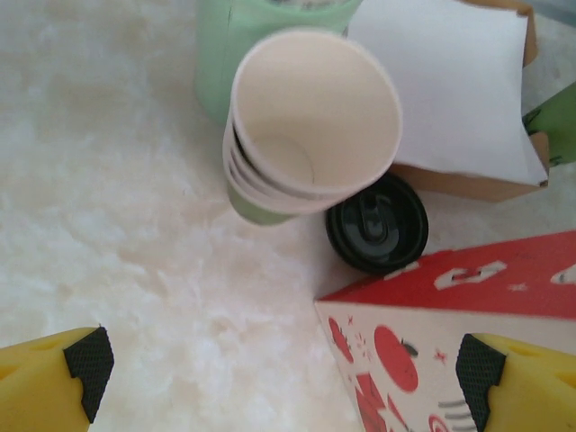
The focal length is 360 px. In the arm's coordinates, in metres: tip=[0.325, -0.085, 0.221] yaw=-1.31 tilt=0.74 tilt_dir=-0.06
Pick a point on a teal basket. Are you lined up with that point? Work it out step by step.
Teal basket: pixel (230, 26)
Going straight down, the gripper lands at: (214, 317)
Gap right in the picture ≈ -0.010 m, after correcting for the viewing angle (in raw pixels, the point is right of the landing spot)
Gap up in the picture ≈ 0.167 m
Picture right, in the arm's axes = (cos(yaw), sin(yaw)) = (cos(-1.31), sin(-1.31)) = (0.258, -0.966)
Picture up, in the arm's axes = (-sin(yaw), cos(yaw)) = (0.966, 0.258)
Move = gap right × picture right + gap up × picture up = -0.010 × (0.258, -0.966) + 0.167 × (0.966, 0.258) = (0.159, 0.053) m
Target = tip + move = (0.325, -0.085) + (0.159, 0.053) = (0.484, -0.032) m
Length of the move = √(0.159² + 0.053²) = 0.168 m
Lined up (within 0.02 m)? 0.168 ≥ 0.02, so no
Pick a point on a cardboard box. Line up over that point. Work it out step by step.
Cardboard box: pixel (397, 328)
Going straight down, the gripper lands at: (214, 317)
Gap right in the picture ≈ 0.088 m
Gap up in the picture ≈ -0.002 m
Picture right, in the arm's axes = (cos(yaw), sin(yaw)) = (cos(-1.31), sin(-1.31)) = (0.258, -0.966)
Picture up, in the arm's axes = (-sin(yaw), cos(yaw)) = (0.966, 0.258)
Move = gap right × picture right + gap up × picture up = 0.088 × (0.258, -0.966) + (-0.002) × (0.966, 0.258) = (0.021, -0.086) m
Target = tip + move = (0.325, -0.085) + (0.021, -0.086) = (0.346, -0.171) m
Length of the move = √(0.021² + (-0.086)²) = 0.089 m
Lined up before moving (within 0.02 m)? 0.089 ≥ 0.02, so no
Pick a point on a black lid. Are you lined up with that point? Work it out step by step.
Black lid: pixel (376, 229)
Going straight down, the gripper lands at: (214, 317)
Gap right in the picture ≈ 0.138 m
Gap up in the picture ≈ 0.076 m
Picture right, in the arm's axes = (cos(yaw), sin(yaw)) = (cos(-1.31), sin(-1.31)) = (0.258, -0.966)
Picture up, in the arm's axes = (-sin(yaw), cos(yaw)) = (0.966, 0.258)
Move = gap right × picture right + gap up × picture up = 0.138 × (0.258, -0.966) + 0.076 × (0.966, 0.258) = (0.109, -0.114) m
Target = tip + move = (0.325, -0.085) + (0.109, -0.114) = (0.434, -0.199) m
Length of the move = √(0.109² + (-0.114)²) = 0.158 m
Lined up (within 0.02 m)? 0.158 ≥ 0.02, so no
